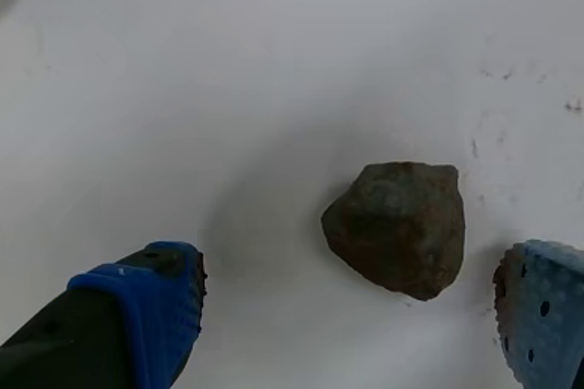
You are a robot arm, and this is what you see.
Can you estimate how far the white paper at [444, 27] is from the dark brown mineral at [398, 228], in centimetres? -> 3.5 centimeters
What's the minimum gripper opening that fits around the dark brown mineral, in centimetres? -> 2.6 centimeters
What's the range from the camera to the white paper, in centimetres? -> 10.0 centimeters
